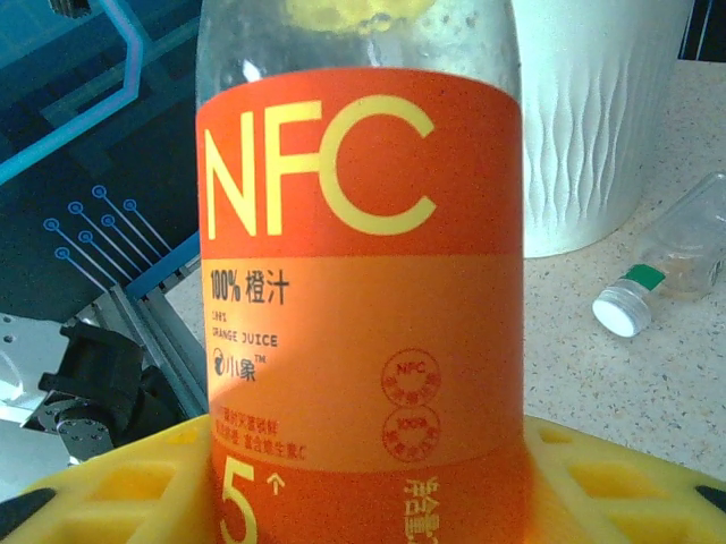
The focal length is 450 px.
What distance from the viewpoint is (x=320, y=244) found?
5.6 centimetres

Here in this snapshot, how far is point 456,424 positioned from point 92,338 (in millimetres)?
382

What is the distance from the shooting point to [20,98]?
0.508 m

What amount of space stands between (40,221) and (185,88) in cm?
26.1

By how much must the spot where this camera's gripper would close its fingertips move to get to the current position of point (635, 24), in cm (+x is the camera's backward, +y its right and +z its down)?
(-17.0, 16.1, -18.6)

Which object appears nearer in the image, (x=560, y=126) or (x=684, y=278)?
(x=560, y=126)

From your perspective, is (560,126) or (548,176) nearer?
(560,126)

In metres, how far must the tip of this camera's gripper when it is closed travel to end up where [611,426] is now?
0.305

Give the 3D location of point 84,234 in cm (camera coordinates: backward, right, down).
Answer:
(-61.2, -38.9, -5.9)

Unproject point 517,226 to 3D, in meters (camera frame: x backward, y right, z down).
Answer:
(-0.068, 0.024, -0.008)

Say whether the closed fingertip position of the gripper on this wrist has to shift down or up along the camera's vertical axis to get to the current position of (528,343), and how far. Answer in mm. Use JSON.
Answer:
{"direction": "down", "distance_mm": 25}

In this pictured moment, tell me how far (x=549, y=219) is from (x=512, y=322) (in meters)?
0.375

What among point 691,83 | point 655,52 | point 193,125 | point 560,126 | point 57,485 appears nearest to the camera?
point 57,485

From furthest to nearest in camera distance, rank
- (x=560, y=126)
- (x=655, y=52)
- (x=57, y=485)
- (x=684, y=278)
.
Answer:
(x=684, y=278) → (x=560, y=126) → (x=655, y=52) → (x=57, y=485)

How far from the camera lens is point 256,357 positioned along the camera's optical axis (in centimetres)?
6.0

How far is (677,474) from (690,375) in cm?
33.5

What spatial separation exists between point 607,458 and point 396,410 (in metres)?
0.039

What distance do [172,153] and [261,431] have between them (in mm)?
670

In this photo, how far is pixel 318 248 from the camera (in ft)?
0.184

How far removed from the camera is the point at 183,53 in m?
0.596

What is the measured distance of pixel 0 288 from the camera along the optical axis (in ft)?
1.884

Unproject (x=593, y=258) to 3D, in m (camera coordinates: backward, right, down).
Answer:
(-0.427, 0.221, -0.017)

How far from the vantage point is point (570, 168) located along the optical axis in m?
0.360

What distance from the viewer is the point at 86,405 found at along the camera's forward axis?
1.098 feet

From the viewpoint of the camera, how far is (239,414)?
0.205 feet

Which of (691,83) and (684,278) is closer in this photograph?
(684,278)

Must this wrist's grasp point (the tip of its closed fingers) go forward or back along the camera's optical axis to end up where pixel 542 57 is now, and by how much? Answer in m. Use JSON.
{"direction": "forward", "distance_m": 0.197}
